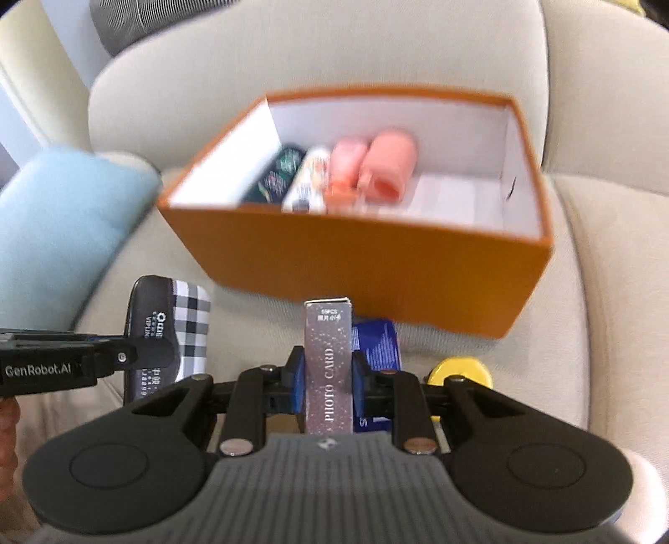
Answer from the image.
From where the camera sits, does the surface at (x=129, y=378) lie nearer than the surface at (x=242, y=218)?
Answer: Yes
what is distance of the surface at (x=204, y=227) to the camera
(Unit: millimetres) Roughly is fine.
Answer: Approx. 249 mm
I need to know which of the surface at (x=269, y=299) and the surface at (x=470, y=430) is farther from the camera.
Answer: The surface at (x=269, y=299)
I need to know if the surface at (x=415, y=294) is closer than 100 mm to the camera.
Answer: No
Let me check the distance from the surface at (x=129, y=378) to the surface at (x=415, y=294). (Unit: millimetres) Roughly is fine.
Answer: Approx. 214 mm
